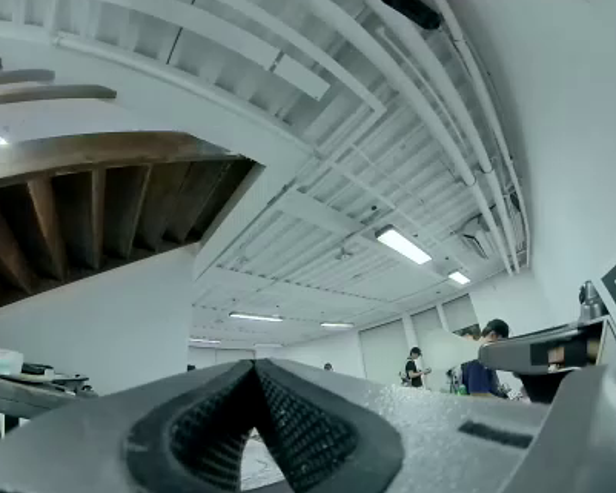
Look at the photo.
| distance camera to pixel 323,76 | 4.0 ft |
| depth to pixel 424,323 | 18.5 ft |
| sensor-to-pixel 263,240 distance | 8.7 ft |
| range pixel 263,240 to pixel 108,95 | 6.8 ft |
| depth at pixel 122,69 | 2.3 ft |
